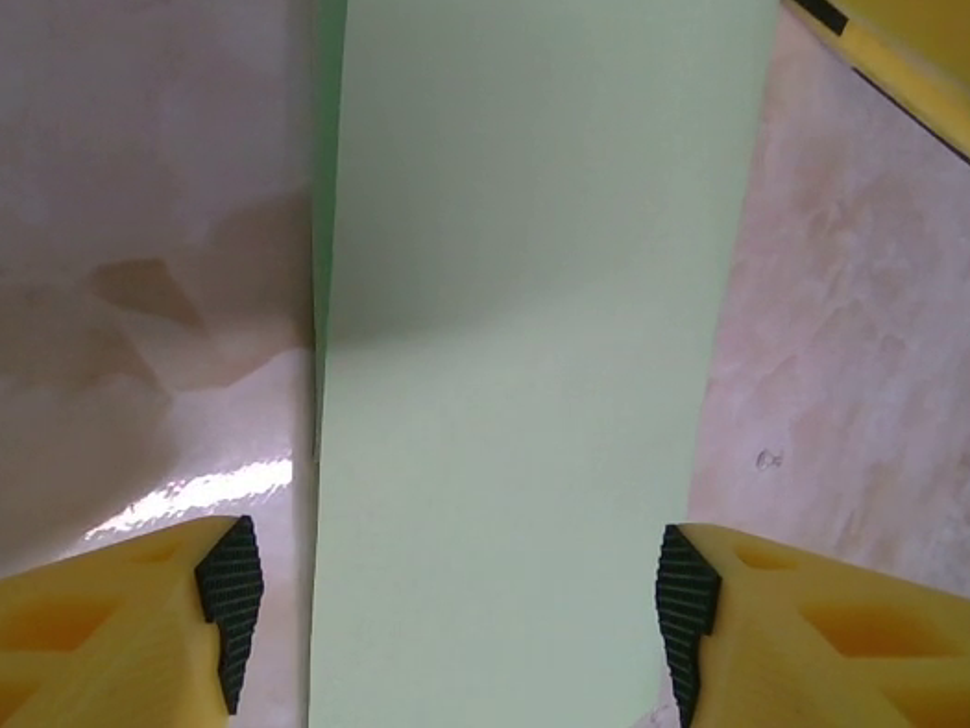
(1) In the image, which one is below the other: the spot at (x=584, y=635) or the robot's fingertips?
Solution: The spot at (x=584, y=635).
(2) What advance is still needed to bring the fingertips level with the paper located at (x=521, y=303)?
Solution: 5.3 centimeters.
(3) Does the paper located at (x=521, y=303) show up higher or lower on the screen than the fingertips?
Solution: Higher.
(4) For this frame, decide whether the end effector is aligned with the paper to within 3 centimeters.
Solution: Yes.
